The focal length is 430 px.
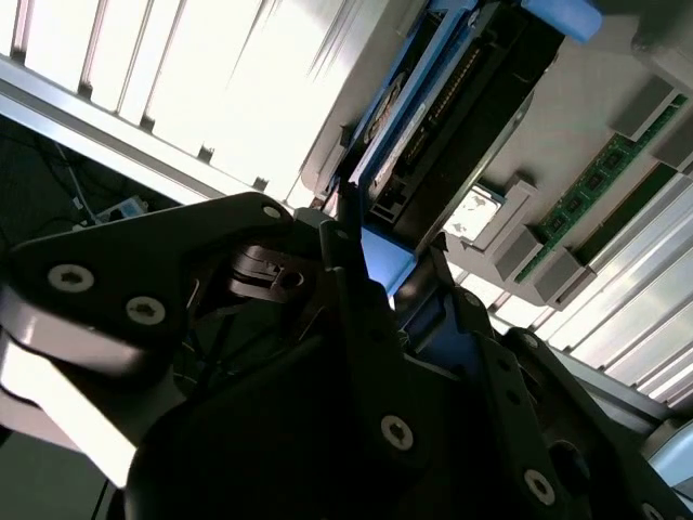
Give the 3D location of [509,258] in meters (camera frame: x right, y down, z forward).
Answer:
(0.111, 0.000, 0.288)

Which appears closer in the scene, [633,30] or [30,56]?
[633,30]

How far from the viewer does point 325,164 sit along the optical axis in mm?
261

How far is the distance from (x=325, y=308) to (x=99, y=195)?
1.276 m

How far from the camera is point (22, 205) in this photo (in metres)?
1.185

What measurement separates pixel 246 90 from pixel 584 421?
0.240 meters

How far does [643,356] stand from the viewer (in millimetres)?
349

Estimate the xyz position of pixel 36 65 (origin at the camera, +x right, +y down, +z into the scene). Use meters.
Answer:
(-0.184, -0.115, 0.253)

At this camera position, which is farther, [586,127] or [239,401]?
[586,127]

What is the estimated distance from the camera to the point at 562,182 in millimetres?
272

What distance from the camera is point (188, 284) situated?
8.3 cm

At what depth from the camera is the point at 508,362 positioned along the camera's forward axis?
9.6cm

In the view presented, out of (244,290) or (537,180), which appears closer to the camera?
(244,290)

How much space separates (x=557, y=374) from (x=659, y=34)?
0.094 meters

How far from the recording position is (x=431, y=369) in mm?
94

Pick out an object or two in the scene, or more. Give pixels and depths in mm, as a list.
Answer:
- disk [433,119]: 127 mm

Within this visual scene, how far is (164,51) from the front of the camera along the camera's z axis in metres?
0.247

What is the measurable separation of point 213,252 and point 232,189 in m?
0.211
